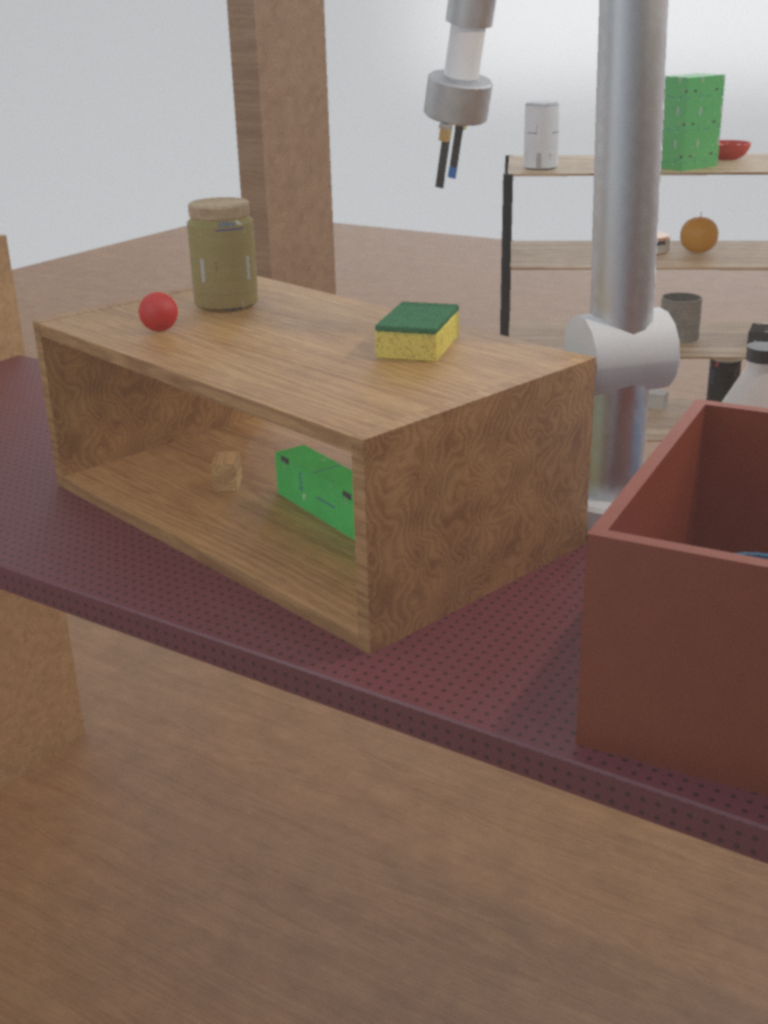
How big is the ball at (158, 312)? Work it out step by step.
True size ~ 3.9 cm
Endpoints: (158, 292), (158, 331)
Size in pixels = 331 - 292 = 39 px
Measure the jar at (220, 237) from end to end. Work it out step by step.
True size ~ 12.1 cm
Endpoints: (218, 197), (226, 312)
Size in pixels = sqrt((226 - 218)**2 + (312 - 197)**2) = 115 px
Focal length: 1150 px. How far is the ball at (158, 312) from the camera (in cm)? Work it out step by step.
Depth = focal length * true size / size in pixels = 1150 * 3.9 / 39 = 115.0 cm
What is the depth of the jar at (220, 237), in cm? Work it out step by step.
Depth = focal length * true size / size in pixels = 1150 * 12.1 / 115 = 121.0 cm
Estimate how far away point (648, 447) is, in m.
3.295
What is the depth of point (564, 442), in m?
1.059
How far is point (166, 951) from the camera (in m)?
1.602
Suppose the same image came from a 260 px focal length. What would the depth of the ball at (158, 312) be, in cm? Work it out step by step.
Depth = focal length * true size / size in pixels = 260 * 3.9 / 39 = 26.0 cm
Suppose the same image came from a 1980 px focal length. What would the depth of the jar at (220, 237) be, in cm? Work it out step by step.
Depth = focal length * true size / size in pixels = 1980 * 12.1 / 115 = 208.3 cm
